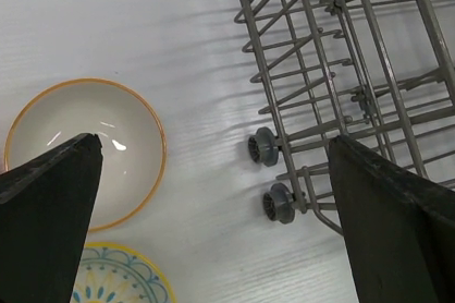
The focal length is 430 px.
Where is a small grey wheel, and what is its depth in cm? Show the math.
Location: (279, 209)
Edges: (275, 185), (280, 222)
Span in pixels = √((280 − 275)² + (222 − 185)²) = 37 px
True span ≈ 3.2 cm
Distance from the camera = focal length × true span ÷ span in pixels = 430 × 3.2 ÷ 37 = 37.2 cm
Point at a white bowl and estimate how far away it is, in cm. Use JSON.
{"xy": [78, 106], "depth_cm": 34.0}
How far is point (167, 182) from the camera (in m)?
0.369
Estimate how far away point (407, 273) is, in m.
0.085
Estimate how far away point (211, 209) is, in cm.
37.4
